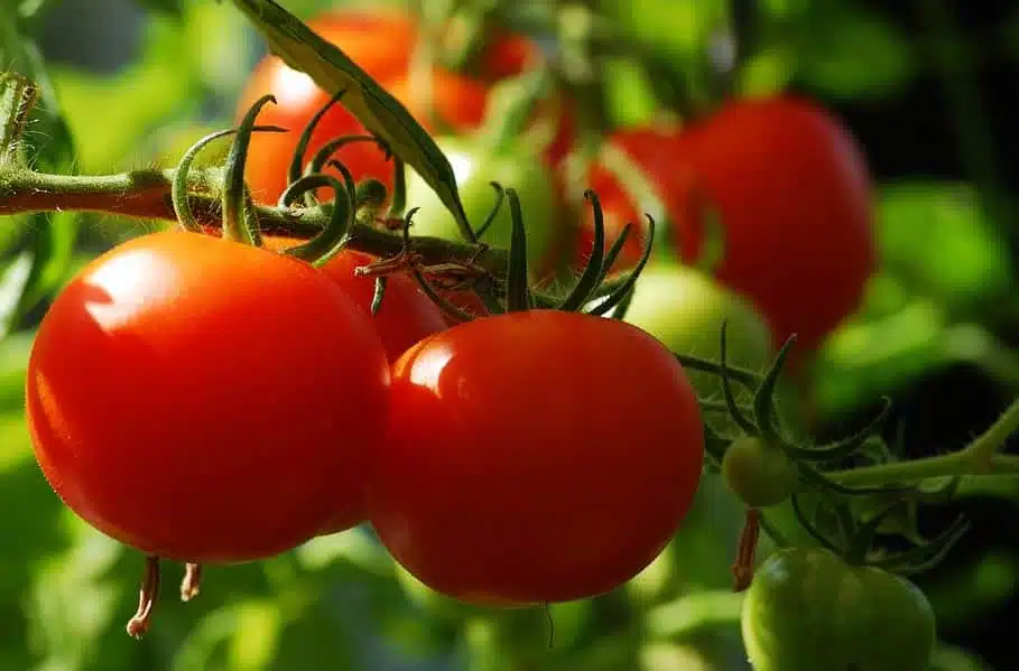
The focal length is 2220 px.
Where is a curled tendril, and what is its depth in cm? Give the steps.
Pixel: (238, 178)
Opposite edges: (232, 239), (260, 98)
Apparent span = sqrt((260 - 232)**2 + (239 - 98)**2) = 144 px
Actual span ~ 2.7 cm
Distance from the camera = focal length * actual span / apparent span = 2220 * 2.7 / 144 = 41.6 cm
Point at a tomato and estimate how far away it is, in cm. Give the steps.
Pixel: (204, 397)
Opposite edges: (29, 366), (382, 427)
Apparent span = sqrt((382 - 29)**2 + (427 - 366)**2) = 358 px
Actual span ~ 6.5 cm
Distance from the camera = focal length * actual span / apparent span = 2220 * 6.5 / 358 = 40.3 cm
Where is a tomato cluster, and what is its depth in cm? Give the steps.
Pixel: (358, 422)
Opposite edges: (33, 366), (694, 478)
Apparent span = sqrt((694 - 33)**2 + (478 - 366)**2) = 670 px
Actual span ~ 12.4 cm
Distance from the camera = focal length * actual span / apparent span = 2220 * 12.4 / 670 = 41.1 cm
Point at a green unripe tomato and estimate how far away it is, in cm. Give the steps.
Pixel: (701, 331)
Opposite edges: (645, 270), (790, 422)
Apparent span = sqrt((790 - 645)**2 + (422 - 270)**2) = 210 px
Actual span ~ 5.8 cm
Distance from the camera = focal length * actual span / apparent span = 2220 * 5.8 / 210 = 61.3 cm
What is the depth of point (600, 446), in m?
0.410
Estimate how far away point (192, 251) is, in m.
0.410
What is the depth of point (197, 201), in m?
0.429
